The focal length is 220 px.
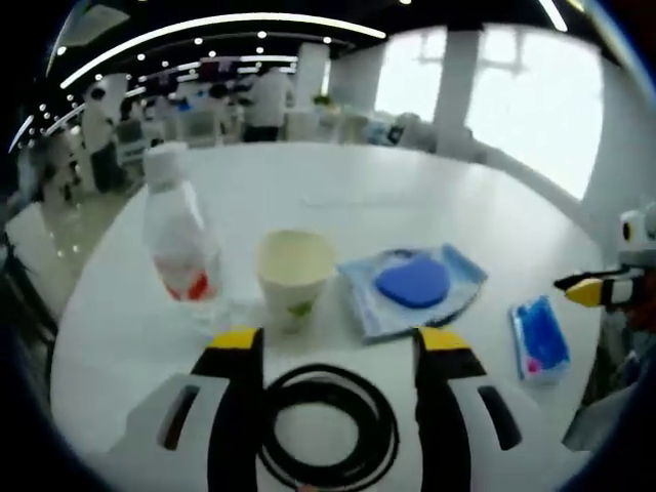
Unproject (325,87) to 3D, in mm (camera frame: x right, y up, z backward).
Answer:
(-283, 4112, -4813)

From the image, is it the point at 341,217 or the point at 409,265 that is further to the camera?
the point at 341,217

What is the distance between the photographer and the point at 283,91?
1.963 m

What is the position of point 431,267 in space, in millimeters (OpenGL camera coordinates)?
(136, -38, -291)

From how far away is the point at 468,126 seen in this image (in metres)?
2.082

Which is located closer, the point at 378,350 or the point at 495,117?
the point at 378,350

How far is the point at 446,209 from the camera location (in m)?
0.498

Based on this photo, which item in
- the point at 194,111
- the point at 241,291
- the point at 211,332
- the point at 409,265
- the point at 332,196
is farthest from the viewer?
the point at 194,111

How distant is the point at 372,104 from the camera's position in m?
3.865

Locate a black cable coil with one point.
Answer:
[328,431]

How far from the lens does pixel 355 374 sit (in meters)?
0.146

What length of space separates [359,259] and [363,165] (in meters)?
0.483

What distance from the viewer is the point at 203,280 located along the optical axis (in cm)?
13.3

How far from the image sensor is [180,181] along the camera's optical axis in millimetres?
105

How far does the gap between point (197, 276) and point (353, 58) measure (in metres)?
5.896

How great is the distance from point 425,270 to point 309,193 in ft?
0.958

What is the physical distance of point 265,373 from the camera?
160 millimetres

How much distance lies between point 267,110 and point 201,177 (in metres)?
2.019

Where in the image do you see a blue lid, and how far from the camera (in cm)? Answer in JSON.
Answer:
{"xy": [414, 287], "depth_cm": 25.4}

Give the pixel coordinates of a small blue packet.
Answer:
(540, 338)

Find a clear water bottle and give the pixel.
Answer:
[179,246]

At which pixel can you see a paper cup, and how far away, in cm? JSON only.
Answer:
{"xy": [294, 277], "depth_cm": 16.6}
